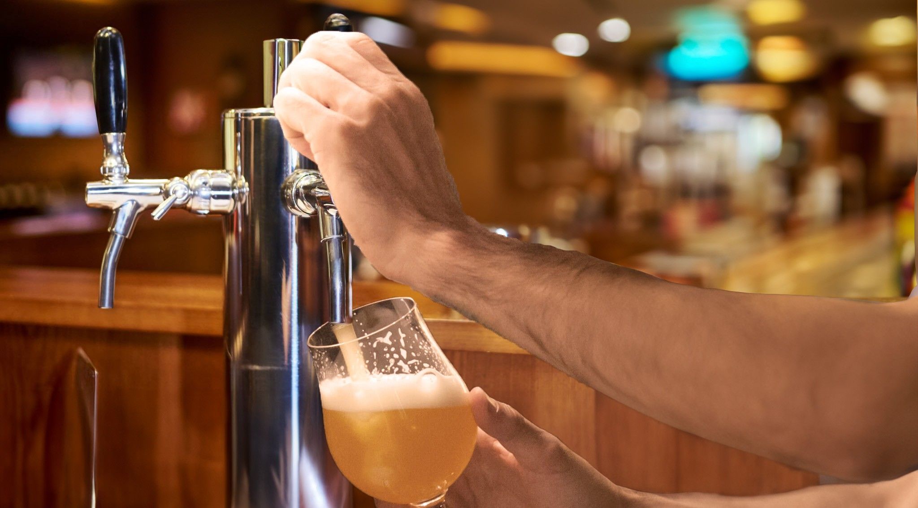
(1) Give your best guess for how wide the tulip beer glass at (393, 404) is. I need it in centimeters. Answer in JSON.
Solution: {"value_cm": 8.7}
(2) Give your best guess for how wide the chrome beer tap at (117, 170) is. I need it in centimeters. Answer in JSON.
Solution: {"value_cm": 9.7}
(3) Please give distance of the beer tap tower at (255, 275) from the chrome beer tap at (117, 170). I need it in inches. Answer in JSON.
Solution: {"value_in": 4.5}
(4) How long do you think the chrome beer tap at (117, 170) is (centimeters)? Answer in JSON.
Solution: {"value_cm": 18.1}
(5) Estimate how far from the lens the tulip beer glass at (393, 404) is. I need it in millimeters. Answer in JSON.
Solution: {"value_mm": 800}
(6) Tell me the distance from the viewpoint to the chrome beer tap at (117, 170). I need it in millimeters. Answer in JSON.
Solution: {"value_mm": 894}
